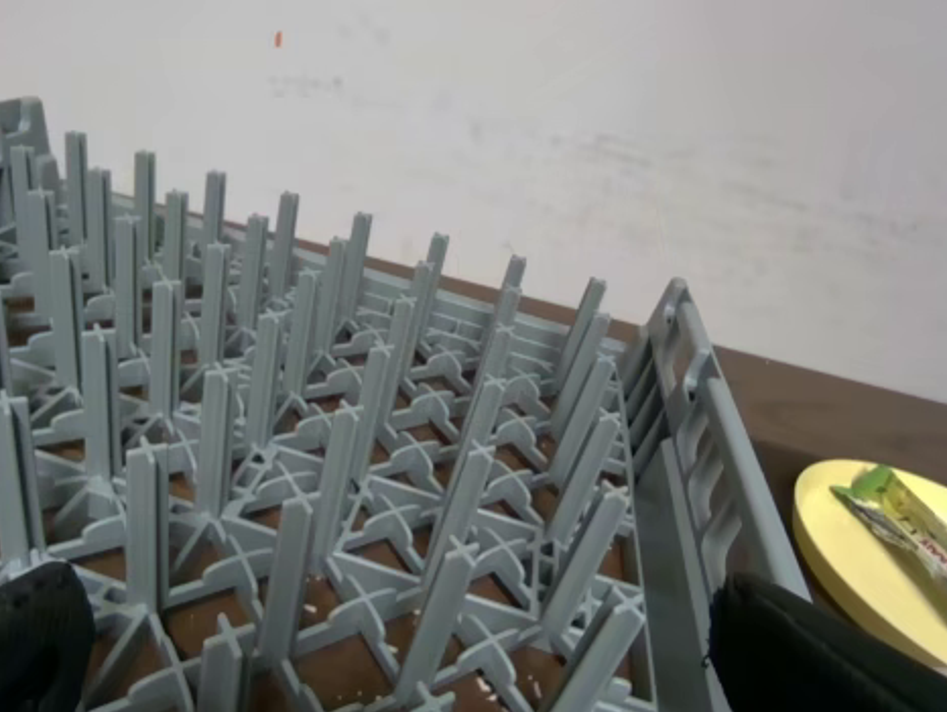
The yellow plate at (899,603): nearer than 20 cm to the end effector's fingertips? No
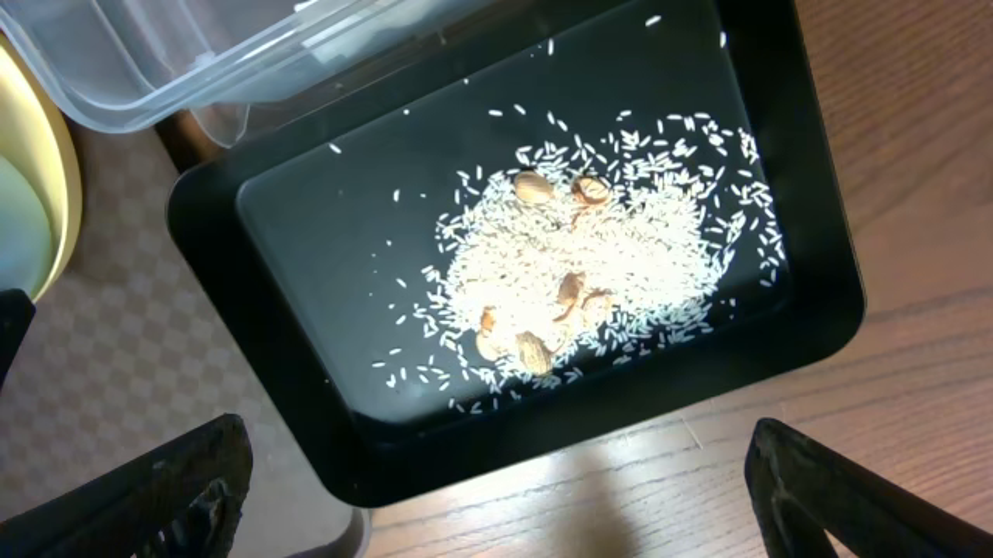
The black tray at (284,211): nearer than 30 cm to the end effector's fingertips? Yes
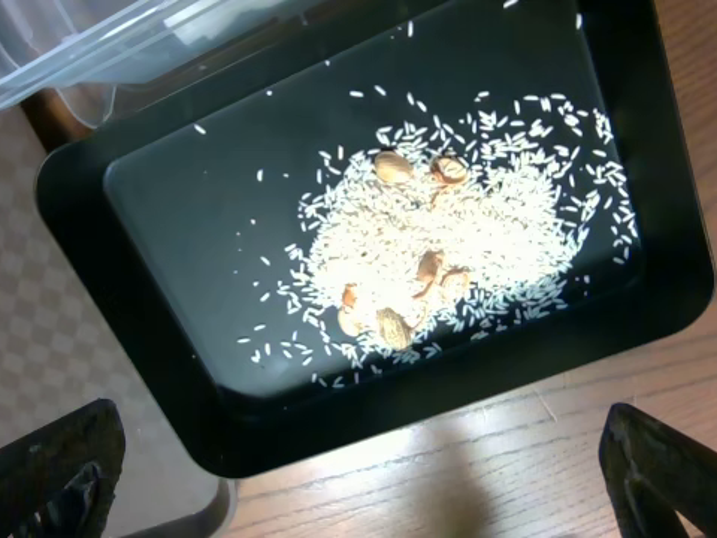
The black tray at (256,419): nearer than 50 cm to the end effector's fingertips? Yes
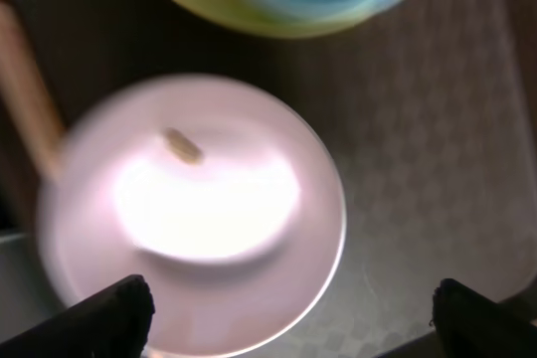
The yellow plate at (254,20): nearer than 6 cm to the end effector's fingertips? No
